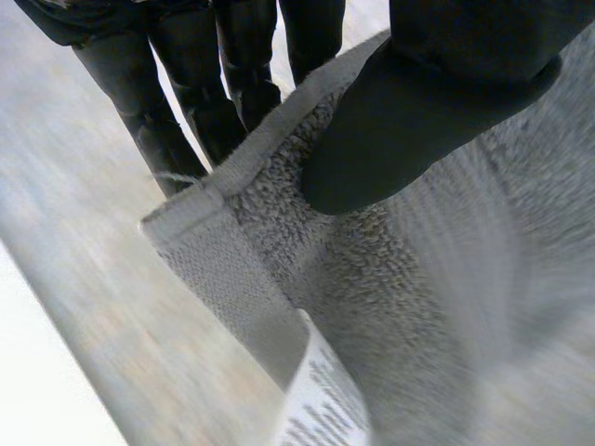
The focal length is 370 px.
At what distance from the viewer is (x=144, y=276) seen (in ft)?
1.970

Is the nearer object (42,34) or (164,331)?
(164,331)

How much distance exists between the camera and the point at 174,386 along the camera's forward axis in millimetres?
547

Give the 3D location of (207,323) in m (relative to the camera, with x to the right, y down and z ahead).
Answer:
(-0.143, 0.154, 0.573)

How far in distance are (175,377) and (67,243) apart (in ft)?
0.982

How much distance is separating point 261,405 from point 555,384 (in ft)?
1.397

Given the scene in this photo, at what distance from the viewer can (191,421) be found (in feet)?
1.746

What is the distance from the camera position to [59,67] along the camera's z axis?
2.403ft

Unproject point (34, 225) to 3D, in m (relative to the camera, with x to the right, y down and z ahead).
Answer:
(-0.463, -0.001, 0.636)

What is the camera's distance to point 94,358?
565 mm

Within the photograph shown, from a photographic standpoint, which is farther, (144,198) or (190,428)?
(144,198)

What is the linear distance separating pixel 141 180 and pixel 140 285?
189 millimetres

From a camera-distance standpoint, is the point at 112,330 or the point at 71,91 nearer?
the point at 112,330

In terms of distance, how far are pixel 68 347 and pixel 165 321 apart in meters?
0.157

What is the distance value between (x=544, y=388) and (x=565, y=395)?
0.029 m

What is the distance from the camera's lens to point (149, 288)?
59.4 centimetres

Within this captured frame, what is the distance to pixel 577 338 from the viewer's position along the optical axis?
1.762 ft

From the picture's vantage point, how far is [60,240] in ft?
2.053

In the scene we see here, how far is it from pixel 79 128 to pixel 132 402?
50.4 centimetres

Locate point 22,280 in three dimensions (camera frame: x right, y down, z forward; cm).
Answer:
(-45.9, 9.0, 60.2)

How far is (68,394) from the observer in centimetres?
54.5
